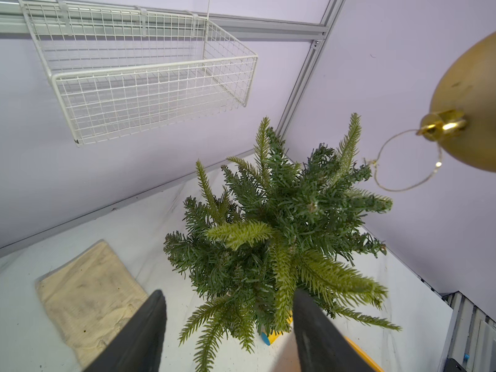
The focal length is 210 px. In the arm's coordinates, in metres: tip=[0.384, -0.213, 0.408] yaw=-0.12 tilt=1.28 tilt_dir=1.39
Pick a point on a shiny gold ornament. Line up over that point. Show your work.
Shiny gold ornament: pixel (480, 121)
Where the gripper would land: (199, 358)
Gap right in the image ≈ 0.083 m
Gap up in the image ≈ 0.042 m
Image right, in the arm's axes = (cos(yaw), sin(yaw)) = (cos(-0.12), sin(-0.12)) = (0.993, -0.120)
Image up, in the arm's axes = (-sin(yaw), cos(yaw)) = (0.120, 0.993)
Move = gap right × image right + gap up × image up = 0.083 × (0.993, -0.120) + 0.042 × (0.120, 0.993) = (0.087, 0.032) m
Goal = tip + move = (0.384, -0.213) + (0.087, 0.032) = (0.471, -0.181) m
Length of the move = √(0.087² + 0.032²) = 0.093 m
Already lined up (within 0.02 m)? 0.093 ≥ 0.02, so no
